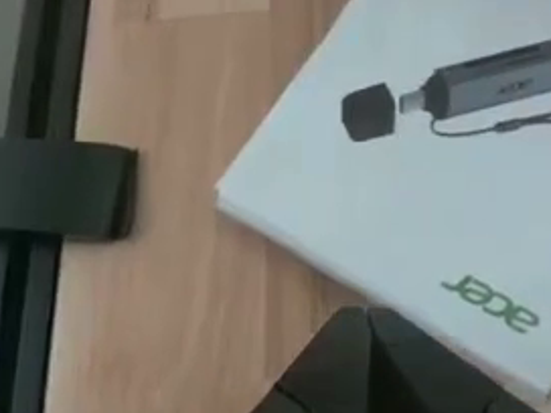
point 353,102 camera depth (metres): 0.16
point 495,59 vs point 246,118 closest: point 495,59
larger camera distance point 468,142 or point 173,205: point 173,205
point 509,300 depth from viewpoint (metres): 0.14
camera depth of point 246,272 (metres): 0.16
direct distance point 495,59–point 173,205 (metres): 0.09
